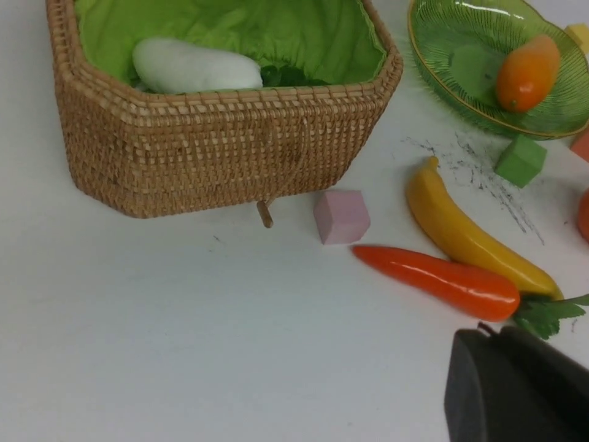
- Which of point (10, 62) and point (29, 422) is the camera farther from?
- Point (10, 62).
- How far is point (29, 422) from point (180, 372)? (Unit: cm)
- About 10.2 cm apart.
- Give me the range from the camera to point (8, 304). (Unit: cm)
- Point (8, 304) sits about 39.2 cm away.
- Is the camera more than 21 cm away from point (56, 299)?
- Yes.
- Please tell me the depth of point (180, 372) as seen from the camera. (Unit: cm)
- Estimated at 40.1 cm.
